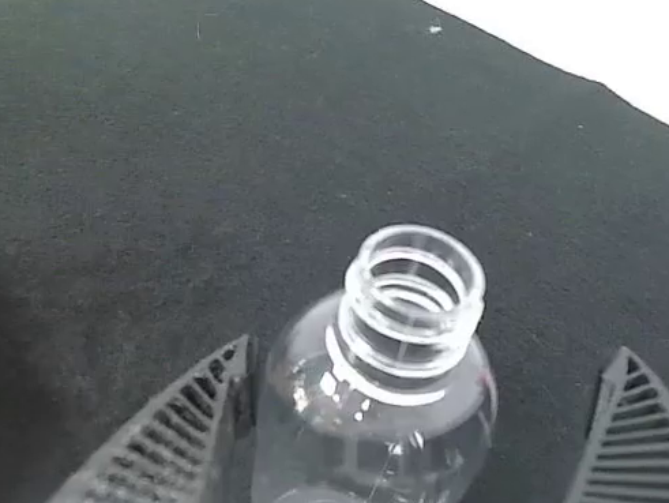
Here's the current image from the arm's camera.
Input: how far is the spot at pixel x=661, y=187 from the spot at pixel x=312, y=97 in real life
Output: 6.7 inches.
Input: depth of the spot at pixel x=579, y=316
Output: 9.2 inches.
Input: What's the spatial distance between the spot at pixel x=653, y=26 and the spot at pixel x=138, y=49?
Output: 11.2 inches.
Input: Measure the straight-line distance from the spot at pixel x=551, y=410 to the spot at pixel x=556, y=319.
Output: 1.5 inches.
Input: Which of the spot at pixel x=138, y=49 or the spot at pixel x=556, y=319 is the shorter distance from the camera?
Output: The spot at pixel x=556, y=319.
